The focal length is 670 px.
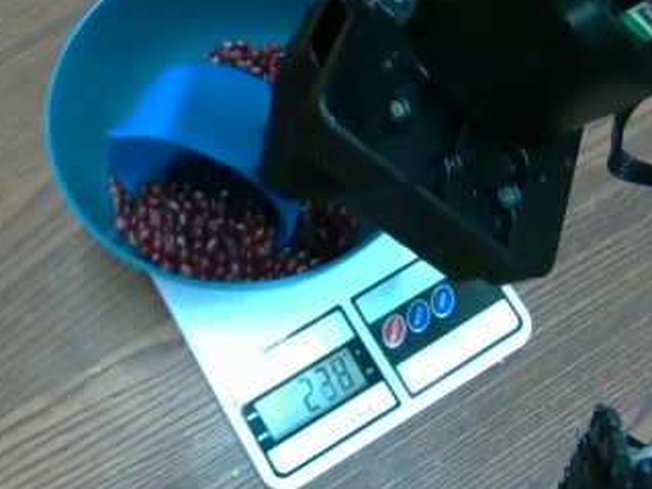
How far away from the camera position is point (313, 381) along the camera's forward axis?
0.322 meters

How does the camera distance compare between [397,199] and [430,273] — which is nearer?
[397,199]

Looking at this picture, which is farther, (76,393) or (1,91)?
(1,91)

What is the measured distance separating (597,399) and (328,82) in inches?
10.83

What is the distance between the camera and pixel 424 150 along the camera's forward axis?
0.444 ft

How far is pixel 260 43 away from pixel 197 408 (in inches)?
7.50

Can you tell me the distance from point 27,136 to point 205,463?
0.709 ft

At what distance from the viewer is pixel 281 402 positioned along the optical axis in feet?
1.044

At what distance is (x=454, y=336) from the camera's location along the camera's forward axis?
0.333 metres

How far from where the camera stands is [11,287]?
34.9cm

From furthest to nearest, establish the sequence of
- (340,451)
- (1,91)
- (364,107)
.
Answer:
(1,91), (340,451), (364,107)

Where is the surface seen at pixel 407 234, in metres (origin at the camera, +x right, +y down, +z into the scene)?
(0.017, -0.002, 0.149)

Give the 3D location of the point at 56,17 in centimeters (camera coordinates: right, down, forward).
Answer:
(-17.4, -14.6, 40.8)

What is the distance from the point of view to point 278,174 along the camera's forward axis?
21.8cm

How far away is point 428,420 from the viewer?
0.335 metres

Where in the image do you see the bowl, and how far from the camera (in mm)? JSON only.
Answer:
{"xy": [84, 80], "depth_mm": 288}

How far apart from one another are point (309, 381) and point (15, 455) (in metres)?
0.152

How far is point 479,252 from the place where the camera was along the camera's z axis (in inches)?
5.65
